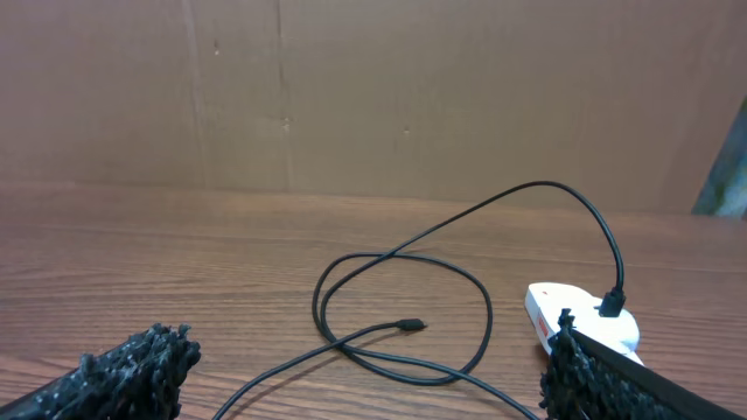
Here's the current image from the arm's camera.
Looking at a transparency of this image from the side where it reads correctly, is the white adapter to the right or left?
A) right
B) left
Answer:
A
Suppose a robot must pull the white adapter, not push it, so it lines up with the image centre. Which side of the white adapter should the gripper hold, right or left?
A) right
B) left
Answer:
B
